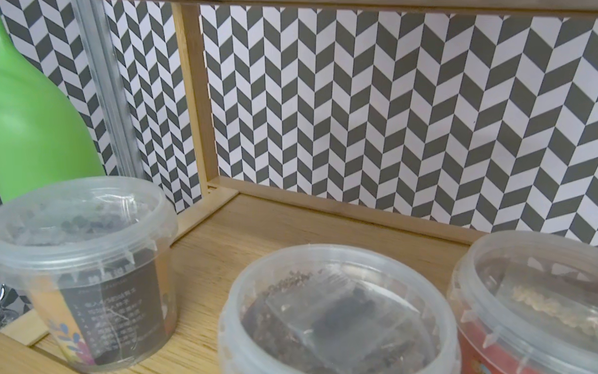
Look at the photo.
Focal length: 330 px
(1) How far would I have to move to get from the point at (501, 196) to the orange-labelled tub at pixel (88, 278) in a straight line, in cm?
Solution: 42 cm
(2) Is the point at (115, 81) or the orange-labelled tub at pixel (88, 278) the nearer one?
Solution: the orange-labelled tub at pixel (88, 278)
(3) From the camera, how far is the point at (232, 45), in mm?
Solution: 473 mm
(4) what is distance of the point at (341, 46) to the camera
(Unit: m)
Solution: 0.42 m
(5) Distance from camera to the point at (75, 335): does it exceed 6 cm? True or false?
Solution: true
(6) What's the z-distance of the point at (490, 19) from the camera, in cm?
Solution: 34 cm
